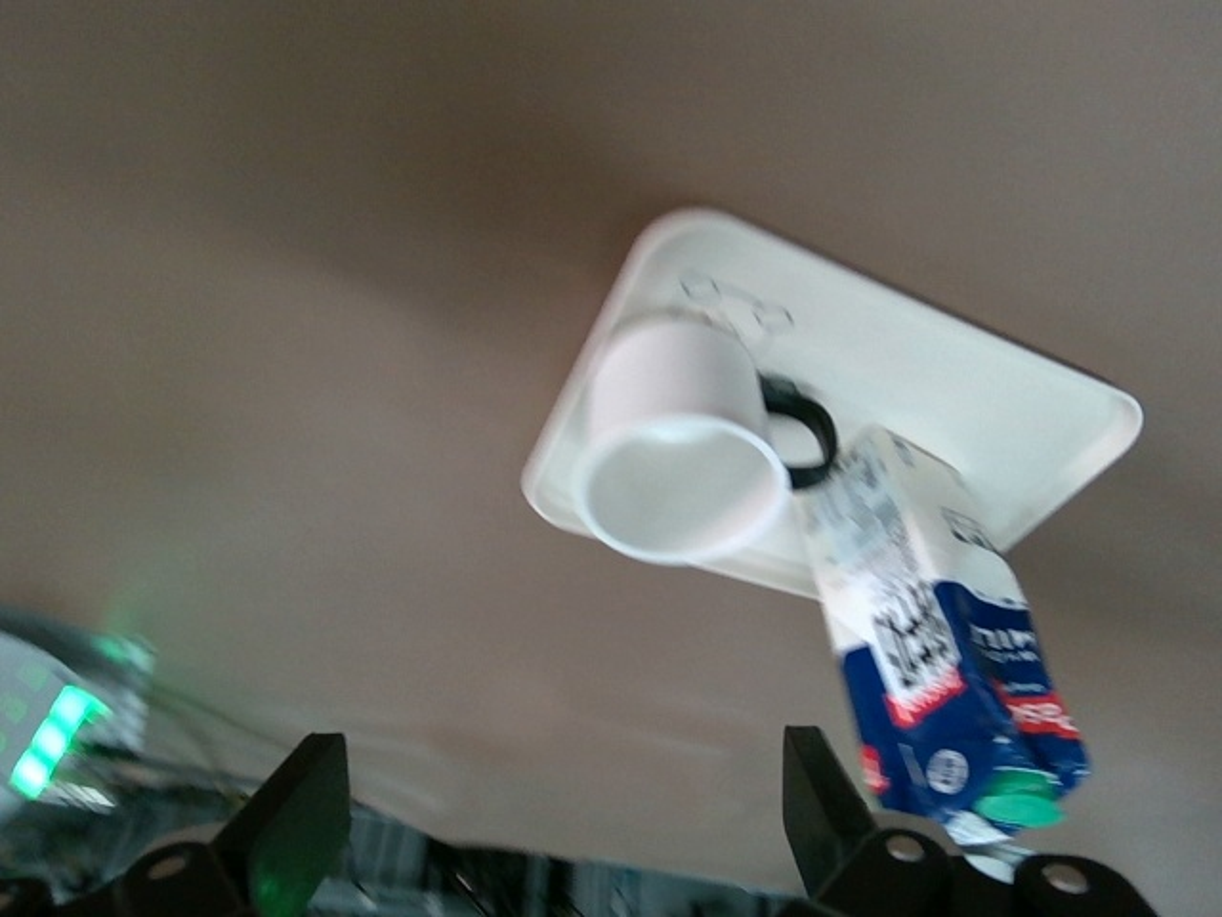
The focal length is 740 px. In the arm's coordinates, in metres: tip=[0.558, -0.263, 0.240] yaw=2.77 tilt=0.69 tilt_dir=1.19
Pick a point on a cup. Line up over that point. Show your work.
Cup: at (680, 476)
Spot straight below the gripper: (593, 229)
Error right in the picture ≈ 0.043 m
Error up in the picture ≈ -0.124 m
Picture right, in the arm's axes = (cos(yaw), sin(yaw)) = (cos(2.77), sin(2.77)) = (-0.932, 0.363)
Picture up, in the arm's axes = (-sin(yaw), cos(yaw)) = (-0.363, -0.932)
Move = error right × picture right + error up × picture up = 0.043 × (-0.932, 0.363) + (-0.124) × (-0.363, -0.932) = (0.005, 0.131) m
New position = tip + move = (0.558, -0.263) + (0.005, 0.131) = (0.563, -0.132) m
Distance to move = √(0.005² + 0.131²) = 0.131 m
Lined up to begin with (within 0.02 m)? 0.131 ≥ 0.02, so no
